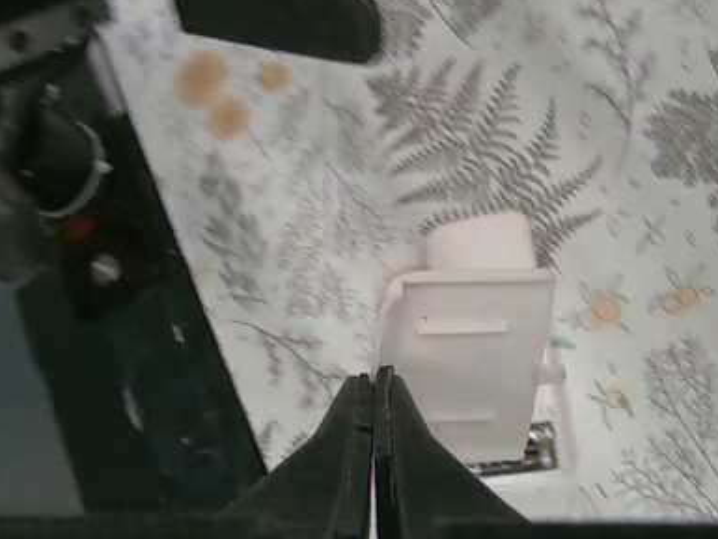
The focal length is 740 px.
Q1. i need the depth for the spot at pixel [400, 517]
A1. I'd estimate 7.7 centimetres.

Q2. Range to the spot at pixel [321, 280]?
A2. About 41.1 centimetres.

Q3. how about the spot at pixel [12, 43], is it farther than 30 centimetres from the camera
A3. no

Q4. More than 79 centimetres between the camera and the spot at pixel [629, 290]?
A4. no

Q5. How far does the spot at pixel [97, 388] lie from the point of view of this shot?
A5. I'd say 45.5 centimetres.

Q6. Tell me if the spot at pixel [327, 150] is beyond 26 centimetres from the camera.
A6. yes

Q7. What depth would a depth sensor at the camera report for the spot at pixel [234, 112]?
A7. The depth is 46.5 centimetres.

